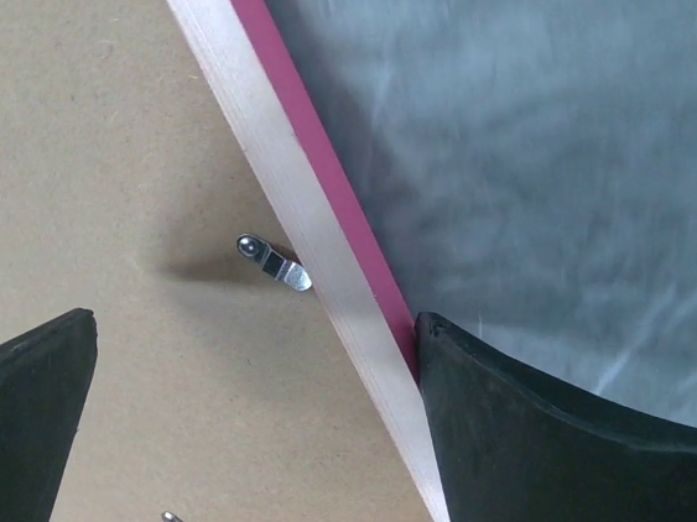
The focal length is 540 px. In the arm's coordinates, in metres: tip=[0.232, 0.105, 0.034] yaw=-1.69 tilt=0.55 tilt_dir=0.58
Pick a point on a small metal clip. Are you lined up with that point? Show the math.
Small metal clip: pixel (279, 265)
Going straight down, the gripper lands at: (273, 292)
Gap right in the picture ≈ 0.002 m
Gap up in the picture ≈ 0.011 m
Picture right, in the arm's axes = (cos(yaw), sin(yaw)) = (cos(-1.69), sin(-1.69)) = (-0.119, -0.993)
Picture up, in the arm's axes = (-sin(yaw), cos(yaw)) = (0.993, -0.119)
Move = gap right × picture right + gap up × picture up = 0.002 × (-0.119, -0.993) + 0.011 × (0.993, -0.119) = (0.011, -0.003) m
New position = tip + move = (0.232, 0.105) + (0.011, -0.003) = (0.243, 0.102) m
Distance to move = √(0.011² + (-0.003)²) = 0.011 m
Lined up (within 0.02 m)? 0.011 < 0.02, so yes
